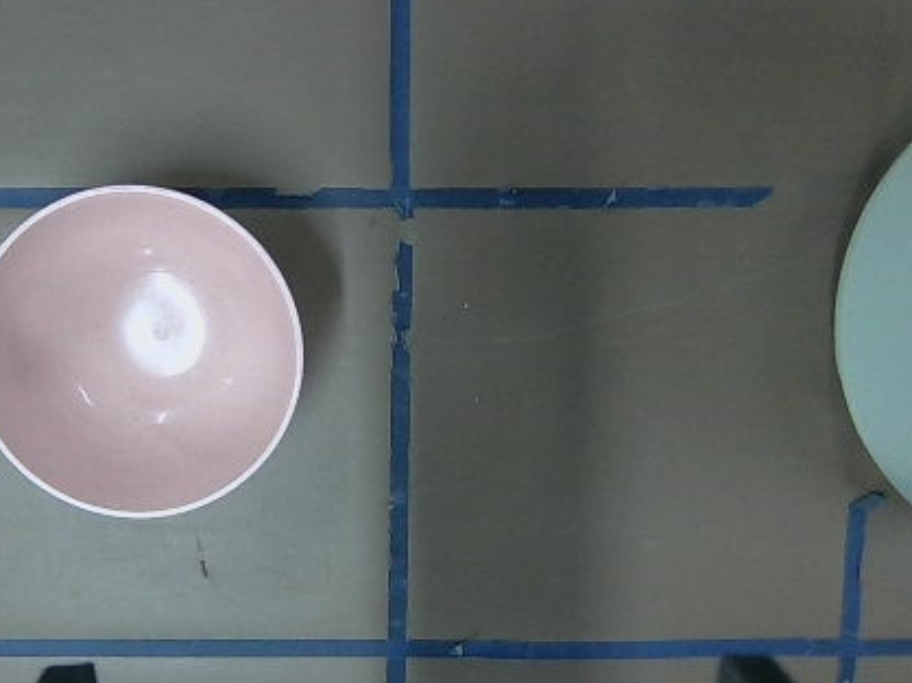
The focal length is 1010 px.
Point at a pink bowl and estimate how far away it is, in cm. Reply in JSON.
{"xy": [134, 330], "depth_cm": 51.0}
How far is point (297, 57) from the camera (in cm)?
49.8
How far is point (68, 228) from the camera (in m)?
0.467
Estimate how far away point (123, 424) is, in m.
0.512
